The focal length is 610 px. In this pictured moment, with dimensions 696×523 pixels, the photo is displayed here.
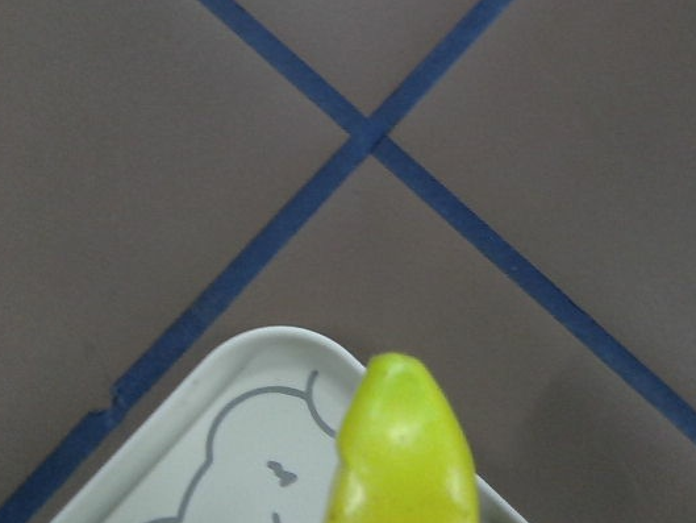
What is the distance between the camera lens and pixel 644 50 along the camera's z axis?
0.252m

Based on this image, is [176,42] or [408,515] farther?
[176,42]

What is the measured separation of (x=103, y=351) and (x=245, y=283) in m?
0.054

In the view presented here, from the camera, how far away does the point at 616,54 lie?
0.823 ft

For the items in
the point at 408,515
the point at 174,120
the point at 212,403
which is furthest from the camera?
the point at 174,120

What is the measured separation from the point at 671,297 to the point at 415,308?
0.100m

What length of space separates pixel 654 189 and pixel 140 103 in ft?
0.660

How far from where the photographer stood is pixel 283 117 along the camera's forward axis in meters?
0.234

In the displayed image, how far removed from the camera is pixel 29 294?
0.698 ft

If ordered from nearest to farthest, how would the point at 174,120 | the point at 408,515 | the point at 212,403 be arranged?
the point at 408,515
the point at 212,403
the point at 174,120

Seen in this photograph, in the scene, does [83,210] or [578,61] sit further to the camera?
[578,61]

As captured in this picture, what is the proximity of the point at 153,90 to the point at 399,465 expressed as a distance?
0.170 metres

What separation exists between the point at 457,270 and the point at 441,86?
73mm

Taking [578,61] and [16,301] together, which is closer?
[16,301]

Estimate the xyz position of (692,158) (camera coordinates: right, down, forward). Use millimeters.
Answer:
(138, -41, 246)

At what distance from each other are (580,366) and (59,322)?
188 mm

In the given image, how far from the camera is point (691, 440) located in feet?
0.740

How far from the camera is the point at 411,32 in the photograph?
246 mm

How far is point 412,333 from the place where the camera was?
223mm

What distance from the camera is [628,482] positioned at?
220 mm

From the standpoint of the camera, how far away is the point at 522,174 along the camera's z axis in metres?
0.239

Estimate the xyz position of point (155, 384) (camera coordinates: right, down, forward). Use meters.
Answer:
(-0.066, 0.042, 0.210)

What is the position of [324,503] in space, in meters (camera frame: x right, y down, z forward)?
(-0.008, 0.082, 0.206)
